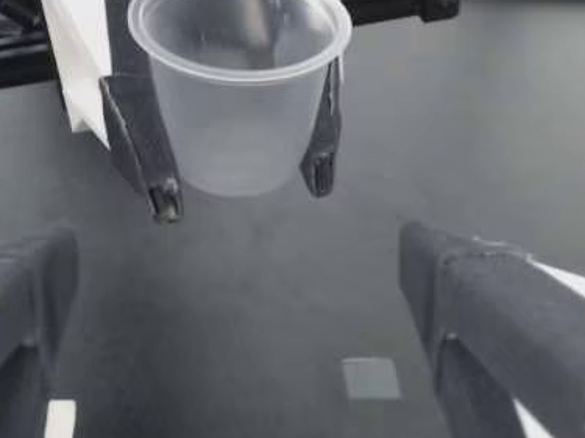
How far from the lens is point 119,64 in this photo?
219 mm

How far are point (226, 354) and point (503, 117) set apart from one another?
0.202 metres

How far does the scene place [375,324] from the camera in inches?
14.32

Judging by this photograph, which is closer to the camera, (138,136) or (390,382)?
(138,136)

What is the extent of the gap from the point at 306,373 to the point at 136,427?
0.202 feet

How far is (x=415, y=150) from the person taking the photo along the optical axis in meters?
0.447

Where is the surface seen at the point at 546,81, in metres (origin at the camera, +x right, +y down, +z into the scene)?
(0.128, -0.069, 0.502)

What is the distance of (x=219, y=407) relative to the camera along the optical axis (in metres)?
0.328

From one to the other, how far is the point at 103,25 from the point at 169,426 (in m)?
0.147

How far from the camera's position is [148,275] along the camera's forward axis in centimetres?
36.9

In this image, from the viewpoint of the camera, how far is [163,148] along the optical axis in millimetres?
213

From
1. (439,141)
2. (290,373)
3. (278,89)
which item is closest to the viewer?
(278,89)

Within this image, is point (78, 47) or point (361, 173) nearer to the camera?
point (78, 47)

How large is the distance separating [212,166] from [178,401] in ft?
0.476

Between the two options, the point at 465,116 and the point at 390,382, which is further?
the point at 465,116

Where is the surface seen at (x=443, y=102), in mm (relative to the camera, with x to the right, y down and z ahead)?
(72, -56, 478)

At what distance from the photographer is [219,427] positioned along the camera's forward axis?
32.2 centimetres

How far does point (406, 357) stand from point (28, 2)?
178 mm

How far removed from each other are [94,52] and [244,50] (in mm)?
34

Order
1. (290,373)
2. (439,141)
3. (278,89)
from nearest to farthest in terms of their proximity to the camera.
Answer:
(278,89) → (290,373) → (439,141)

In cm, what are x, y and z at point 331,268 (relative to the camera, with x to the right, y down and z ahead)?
(1.5, 1.9, 38.4)

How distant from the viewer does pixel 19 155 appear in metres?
0.413

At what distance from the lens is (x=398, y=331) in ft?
1.191
